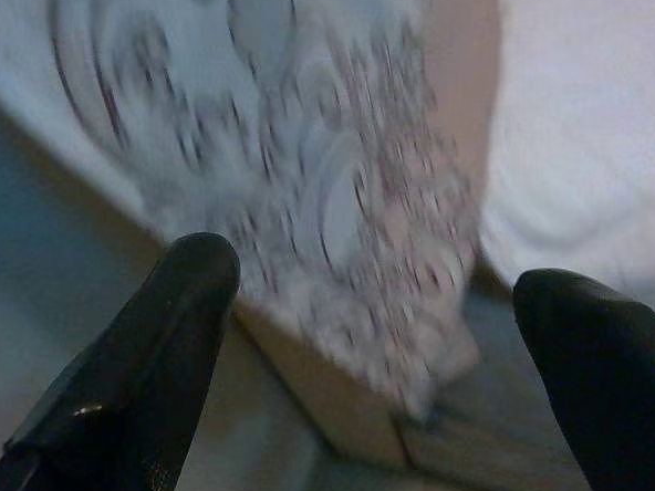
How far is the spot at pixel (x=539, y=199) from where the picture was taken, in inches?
Its depth is about 11.4 inches.
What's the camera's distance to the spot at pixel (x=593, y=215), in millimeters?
The camera is 281 millimeters from the spot at pixel (x=593, y=215).
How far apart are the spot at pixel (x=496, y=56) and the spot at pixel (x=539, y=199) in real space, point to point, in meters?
0.137 meters
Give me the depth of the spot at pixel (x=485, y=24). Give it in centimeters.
Somewhere near 37.0 centimeters.
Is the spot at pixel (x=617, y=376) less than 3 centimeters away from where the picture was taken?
No
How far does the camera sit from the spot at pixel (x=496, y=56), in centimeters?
About 35.5 centimeters from the camera.
